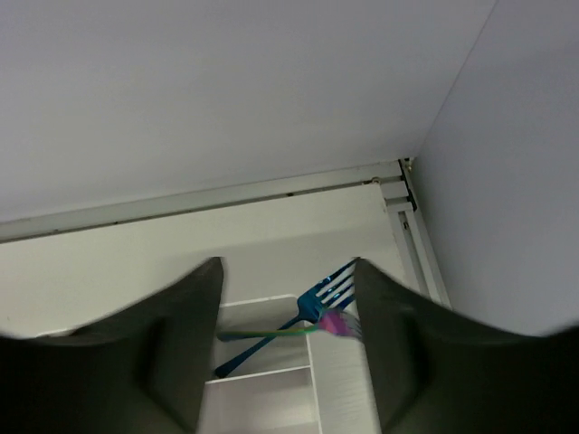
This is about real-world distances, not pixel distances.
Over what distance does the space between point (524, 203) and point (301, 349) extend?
0.779 ft

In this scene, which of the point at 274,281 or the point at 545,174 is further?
the point at 274,281

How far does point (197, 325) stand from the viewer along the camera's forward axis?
105mm

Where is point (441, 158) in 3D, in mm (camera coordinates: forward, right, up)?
(389, 170, 62)

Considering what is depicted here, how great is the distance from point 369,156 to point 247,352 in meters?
0.27

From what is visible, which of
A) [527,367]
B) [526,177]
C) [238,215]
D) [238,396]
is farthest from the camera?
[238,215]

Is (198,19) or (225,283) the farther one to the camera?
(225,283)

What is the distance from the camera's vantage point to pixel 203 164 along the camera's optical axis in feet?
1.30

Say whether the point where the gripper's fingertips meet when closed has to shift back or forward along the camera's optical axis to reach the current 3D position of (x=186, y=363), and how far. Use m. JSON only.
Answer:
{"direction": "back", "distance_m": 0.054}

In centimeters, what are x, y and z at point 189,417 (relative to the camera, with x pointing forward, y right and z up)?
(9.7, -2.7, -5.5)

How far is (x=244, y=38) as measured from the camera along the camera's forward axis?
25.9 cm

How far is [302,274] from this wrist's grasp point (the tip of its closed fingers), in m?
0.25

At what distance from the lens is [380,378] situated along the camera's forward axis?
99 mm

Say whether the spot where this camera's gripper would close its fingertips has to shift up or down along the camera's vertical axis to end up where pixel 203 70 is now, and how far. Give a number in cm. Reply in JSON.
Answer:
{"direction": "up", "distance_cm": 13.5}

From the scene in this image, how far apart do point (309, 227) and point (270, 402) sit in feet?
0.61

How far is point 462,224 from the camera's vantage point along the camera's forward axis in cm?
36.4

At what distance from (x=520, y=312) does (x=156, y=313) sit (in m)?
0.31

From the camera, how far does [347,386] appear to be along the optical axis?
13.63 inches

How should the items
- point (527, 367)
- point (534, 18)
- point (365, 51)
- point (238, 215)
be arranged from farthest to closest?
point (238, 215), point (365, 51), point (534, 18), point (527, 367)

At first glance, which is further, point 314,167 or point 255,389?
point 314,167

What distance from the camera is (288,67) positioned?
0.953ft

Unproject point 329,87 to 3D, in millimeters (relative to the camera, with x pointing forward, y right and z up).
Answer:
(319, 39, 115)

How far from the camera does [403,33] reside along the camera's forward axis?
27.6 cm

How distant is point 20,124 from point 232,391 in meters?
0.30

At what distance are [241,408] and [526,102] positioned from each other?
1.152 ft

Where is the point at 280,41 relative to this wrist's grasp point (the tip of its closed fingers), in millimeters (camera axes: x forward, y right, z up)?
(117, -4, 152)

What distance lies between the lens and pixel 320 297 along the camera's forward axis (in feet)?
0.74
